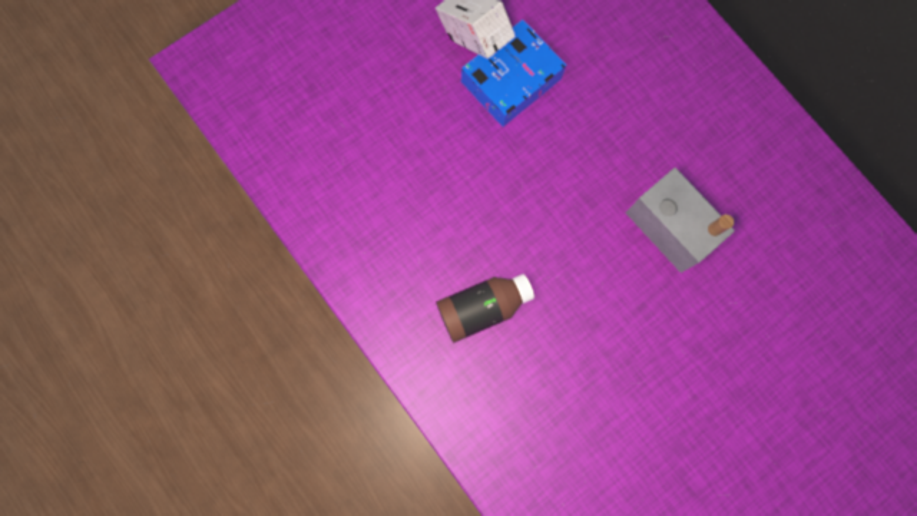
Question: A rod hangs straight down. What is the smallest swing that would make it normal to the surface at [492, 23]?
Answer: roughly 53°

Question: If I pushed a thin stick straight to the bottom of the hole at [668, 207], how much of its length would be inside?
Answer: roughly 7 mm

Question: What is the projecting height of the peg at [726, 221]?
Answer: roughly 33 mm

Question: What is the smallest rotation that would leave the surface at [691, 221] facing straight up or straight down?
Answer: roughly 0°

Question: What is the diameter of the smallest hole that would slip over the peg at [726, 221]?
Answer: roughly 15 mm

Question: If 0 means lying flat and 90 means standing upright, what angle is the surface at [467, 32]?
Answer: roughly 89°

